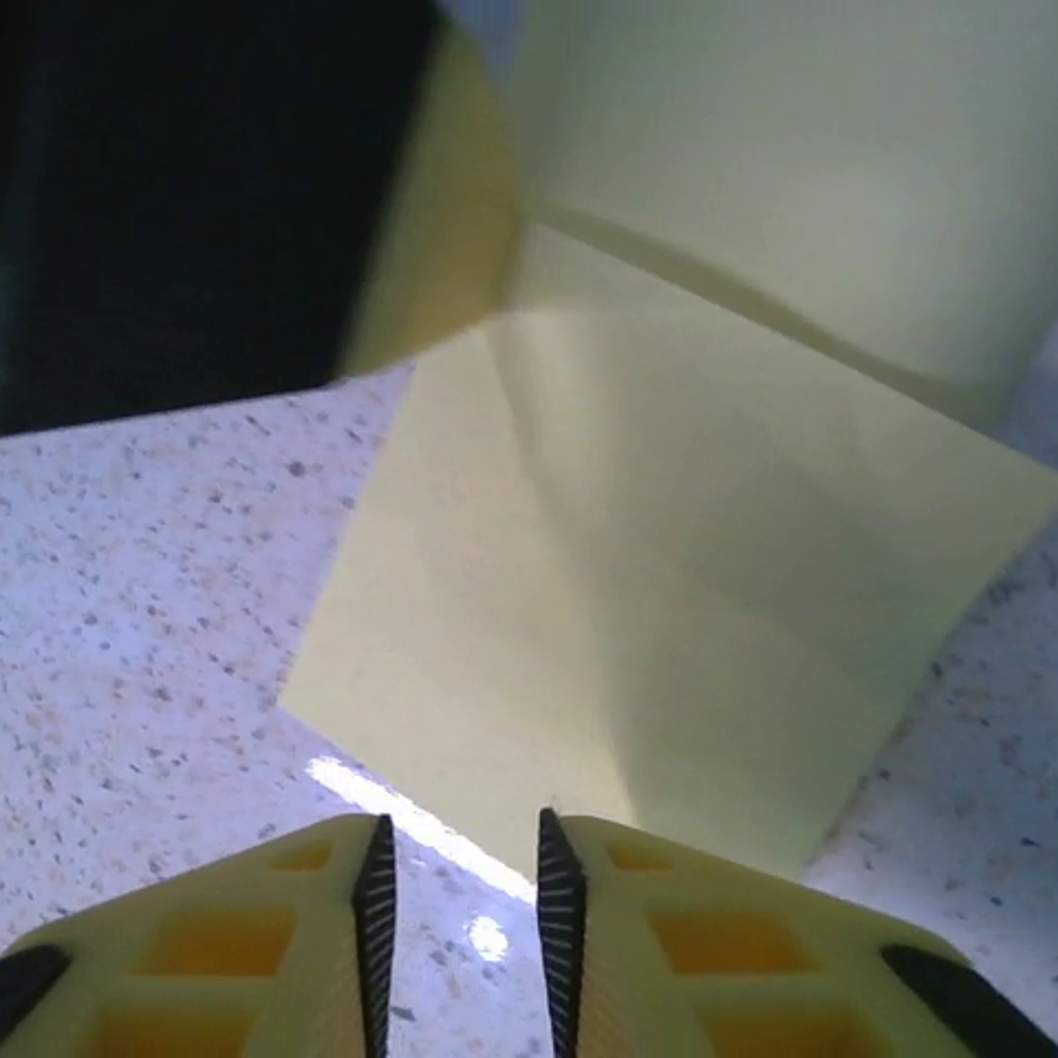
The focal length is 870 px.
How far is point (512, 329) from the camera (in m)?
0.16
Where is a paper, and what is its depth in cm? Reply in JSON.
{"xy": [660, 560], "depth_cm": 14.8}
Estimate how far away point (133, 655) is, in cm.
20.4
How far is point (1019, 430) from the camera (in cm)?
12.5
